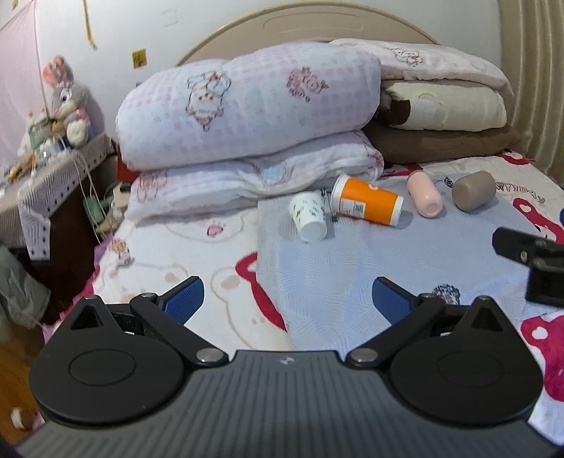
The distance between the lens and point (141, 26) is 81.6 centimetres.
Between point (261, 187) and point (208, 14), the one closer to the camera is point (261, 187).
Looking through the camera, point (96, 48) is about 82.6 centimetres away.
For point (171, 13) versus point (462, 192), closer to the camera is point (462, 192).
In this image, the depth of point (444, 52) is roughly 61.2 centimetres.
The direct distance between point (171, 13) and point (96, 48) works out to 43.7 centimetres.
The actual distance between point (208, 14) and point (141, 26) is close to 32.7 centimetres.
